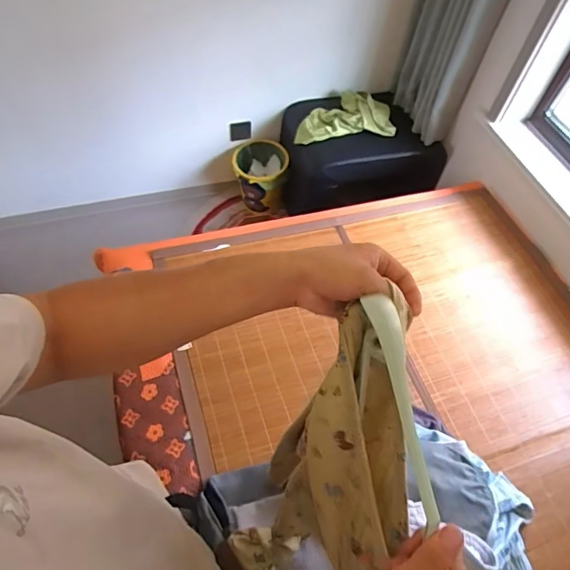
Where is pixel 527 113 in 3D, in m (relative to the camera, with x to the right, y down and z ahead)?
(0.865, -0.613, 1.589)

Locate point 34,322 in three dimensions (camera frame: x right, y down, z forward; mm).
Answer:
(-210, 31, 373)

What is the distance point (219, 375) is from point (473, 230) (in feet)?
3.226

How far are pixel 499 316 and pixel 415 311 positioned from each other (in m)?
0.957

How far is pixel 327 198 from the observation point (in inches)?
71.35

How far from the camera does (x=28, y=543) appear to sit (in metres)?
0.281

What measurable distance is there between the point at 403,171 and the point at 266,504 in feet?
4.381

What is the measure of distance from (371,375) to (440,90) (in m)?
1.610

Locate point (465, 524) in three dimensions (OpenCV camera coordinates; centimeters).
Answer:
(35.4, 47.0, 87.4)

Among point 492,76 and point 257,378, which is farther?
point 492,76

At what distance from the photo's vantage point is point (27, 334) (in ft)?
1.180

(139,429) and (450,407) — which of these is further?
(450,407)

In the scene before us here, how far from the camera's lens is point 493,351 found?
1232 millimetres

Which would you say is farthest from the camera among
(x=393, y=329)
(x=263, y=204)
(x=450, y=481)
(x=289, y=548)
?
(x=263, y=204)

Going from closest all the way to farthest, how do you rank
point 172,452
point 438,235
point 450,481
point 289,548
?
point 289,548
point 450,481
point 172,452
point 438,235

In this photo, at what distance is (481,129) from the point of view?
1701 millimetres

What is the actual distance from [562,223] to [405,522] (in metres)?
1.503

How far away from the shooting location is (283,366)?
1.168m

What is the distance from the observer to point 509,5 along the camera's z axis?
1.497 meters

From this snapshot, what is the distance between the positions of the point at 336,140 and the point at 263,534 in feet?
4.517

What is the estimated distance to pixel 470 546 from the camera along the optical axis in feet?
2.578

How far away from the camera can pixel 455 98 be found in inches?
68.38

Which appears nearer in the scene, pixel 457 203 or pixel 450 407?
pixel 450 407
